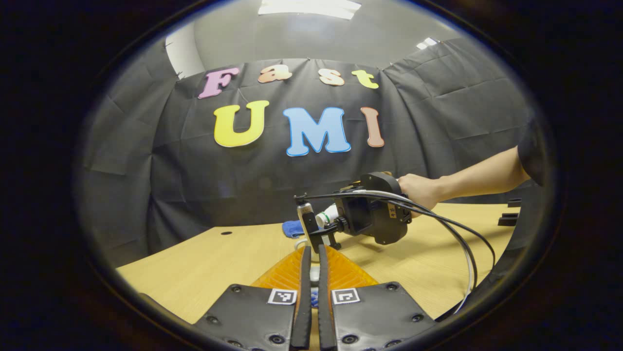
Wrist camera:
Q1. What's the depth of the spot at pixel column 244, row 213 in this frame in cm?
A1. 76.3 centimetres.

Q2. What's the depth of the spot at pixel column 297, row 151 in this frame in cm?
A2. 81.2 centimetres.

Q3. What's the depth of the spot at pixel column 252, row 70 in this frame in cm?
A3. 85.4 centimetres.

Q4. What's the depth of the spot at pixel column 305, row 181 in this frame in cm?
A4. 82.0 centimetres.

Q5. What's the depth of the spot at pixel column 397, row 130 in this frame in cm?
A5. 93.9 centimetres.

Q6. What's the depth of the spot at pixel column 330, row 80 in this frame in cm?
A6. 92.9 centimetres.

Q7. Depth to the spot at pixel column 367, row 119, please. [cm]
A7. 91.8 centimetres.

